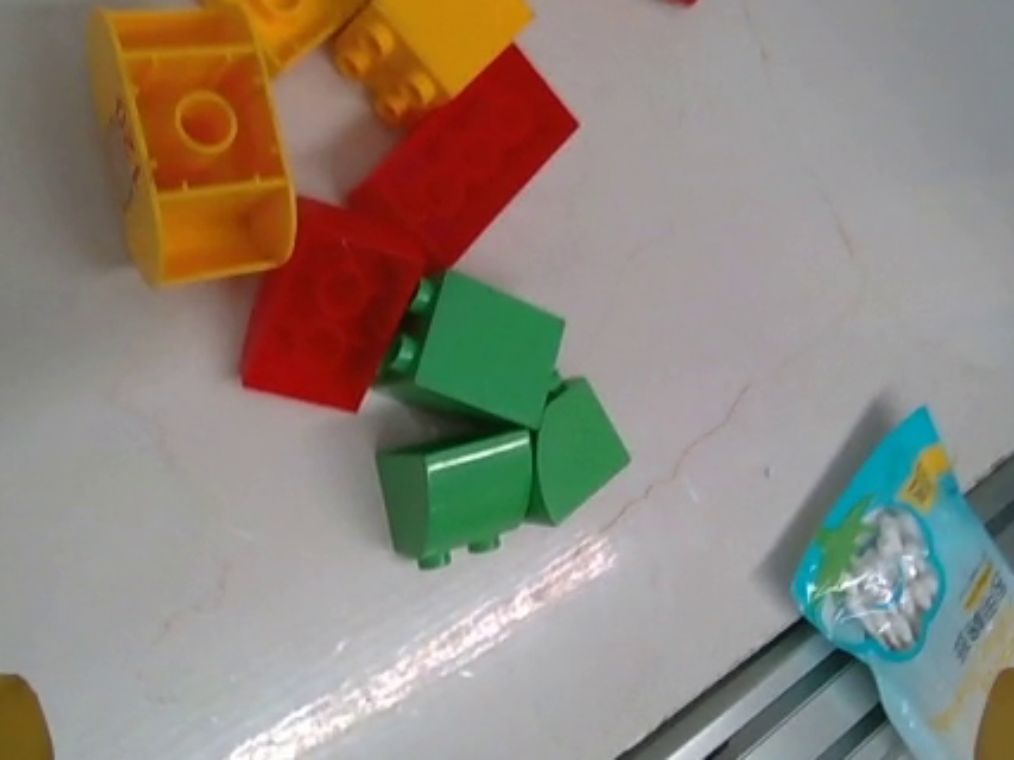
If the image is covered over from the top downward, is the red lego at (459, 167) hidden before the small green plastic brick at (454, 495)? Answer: Yes.
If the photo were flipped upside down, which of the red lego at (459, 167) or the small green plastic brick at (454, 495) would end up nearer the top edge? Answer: The small green plastic brick.
